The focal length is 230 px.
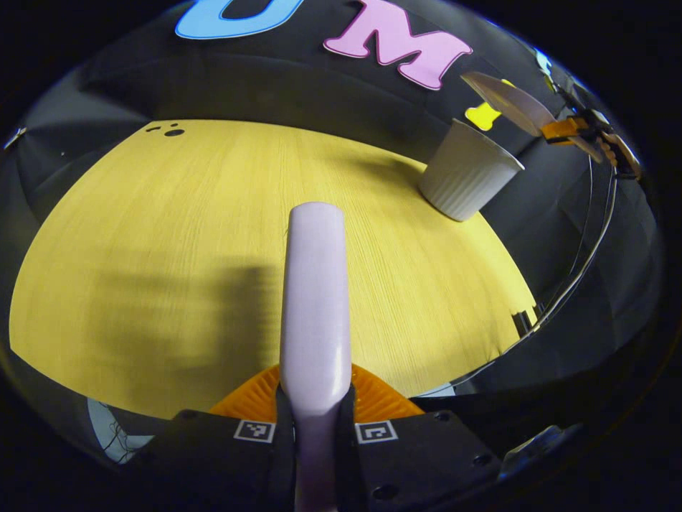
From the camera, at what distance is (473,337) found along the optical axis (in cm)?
29.8

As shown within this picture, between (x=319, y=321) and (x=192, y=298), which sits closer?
(x=319, y=321)

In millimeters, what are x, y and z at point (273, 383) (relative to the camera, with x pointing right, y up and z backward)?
(-34, -78, -103)

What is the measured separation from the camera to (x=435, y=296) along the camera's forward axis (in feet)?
1.053

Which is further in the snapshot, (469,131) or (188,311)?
(469,131)

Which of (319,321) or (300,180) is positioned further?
(300,180)

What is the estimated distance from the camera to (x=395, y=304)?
0.282 meters

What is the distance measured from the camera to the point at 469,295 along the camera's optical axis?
14.06 inches

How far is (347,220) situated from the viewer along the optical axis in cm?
35.5

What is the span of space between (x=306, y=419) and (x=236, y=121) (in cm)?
71.7

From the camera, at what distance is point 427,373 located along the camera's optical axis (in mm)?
233

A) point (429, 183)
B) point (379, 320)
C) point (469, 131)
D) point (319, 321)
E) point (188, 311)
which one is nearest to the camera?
point (319, 321)

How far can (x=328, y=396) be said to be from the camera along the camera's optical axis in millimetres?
92

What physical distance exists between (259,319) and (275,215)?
6.59 inches

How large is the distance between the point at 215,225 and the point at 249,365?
193 mm

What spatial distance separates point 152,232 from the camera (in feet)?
0.693

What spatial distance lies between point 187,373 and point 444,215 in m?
0.586

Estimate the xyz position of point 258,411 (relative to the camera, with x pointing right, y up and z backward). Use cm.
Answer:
(-3.4, -7.9, -7.6)

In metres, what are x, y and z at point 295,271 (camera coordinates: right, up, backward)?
(-0.025, -0.009, -0.124)

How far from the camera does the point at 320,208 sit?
0.146 metres

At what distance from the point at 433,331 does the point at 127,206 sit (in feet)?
1.562

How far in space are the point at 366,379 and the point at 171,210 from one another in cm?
31.3

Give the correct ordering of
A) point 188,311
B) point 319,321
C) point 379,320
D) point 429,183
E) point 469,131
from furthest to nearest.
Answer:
1. point 429,183
2. point 469,131
3. point 379,320
4. point 188,311
5. point 319,321
